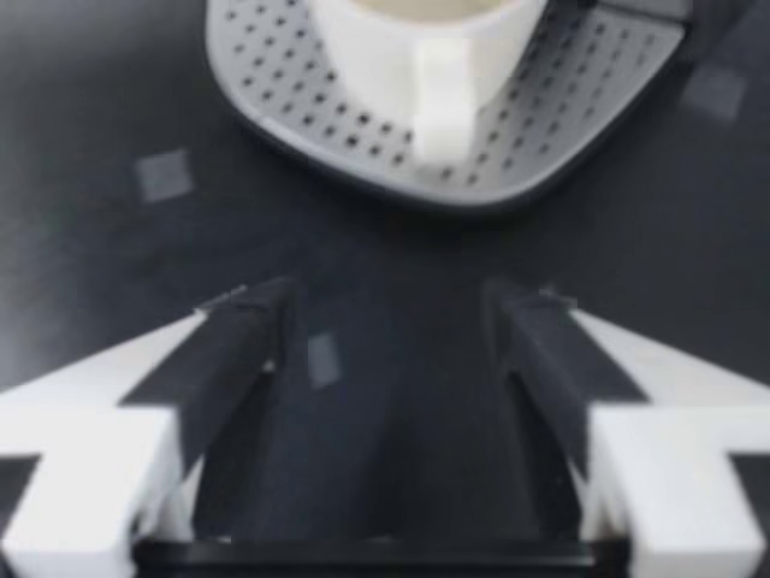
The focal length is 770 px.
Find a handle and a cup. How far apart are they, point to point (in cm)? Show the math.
Handle: pixel (445, 111), depth ~ 20.1 cm
Cup: pixel (421, 72), depth ~ 20.0 cm
Difference in the image plane ~ 1.2 cm
Depth difference = 20.1 - 20.0 = 0.1 cm
Straight-line distance = sqrt(difference in the image plane**2 + depth difference**2) = sqrt(1.2**2 + 0.1**2) = 1.2 cm
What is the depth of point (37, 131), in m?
0.318
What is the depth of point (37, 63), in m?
0.325
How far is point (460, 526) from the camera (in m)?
0.283
